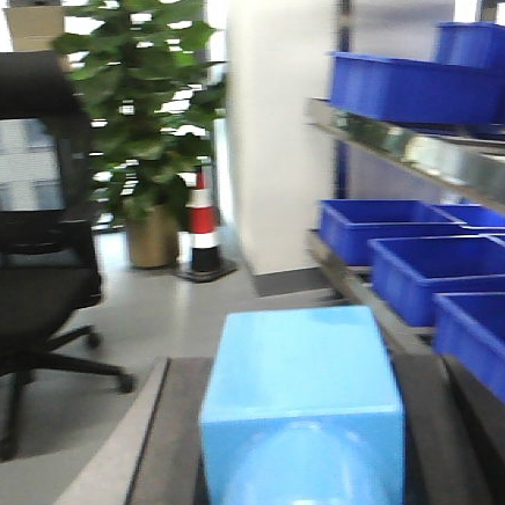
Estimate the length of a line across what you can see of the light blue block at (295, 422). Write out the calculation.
True size ≈ 3.0 cm
Opposite edges: (200, 422), (403, 422)
Size in the image = 403 − 200 = 203 px
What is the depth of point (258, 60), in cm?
217.2
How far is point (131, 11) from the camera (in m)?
2.398
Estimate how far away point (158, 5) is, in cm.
250.3
